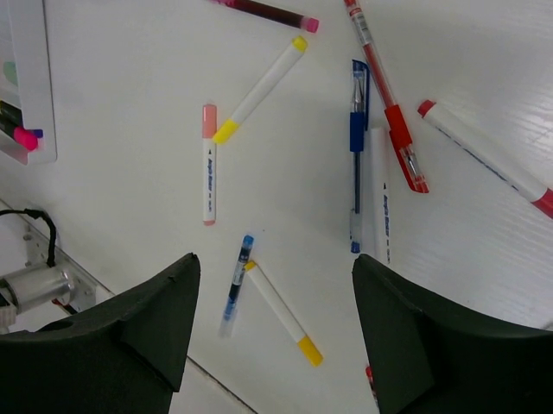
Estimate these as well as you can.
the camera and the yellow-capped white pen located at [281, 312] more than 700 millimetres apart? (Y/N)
N
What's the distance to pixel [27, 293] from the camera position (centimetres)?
51.0 centimetres
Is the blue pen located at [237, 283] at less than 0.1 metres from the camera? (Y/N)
N
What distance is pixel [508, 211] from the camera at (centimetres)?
22.2 centimetres
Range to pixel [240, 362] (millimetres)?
403 millimetres
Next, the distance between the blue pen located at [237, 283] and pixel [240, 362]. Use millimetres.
114 millimetres
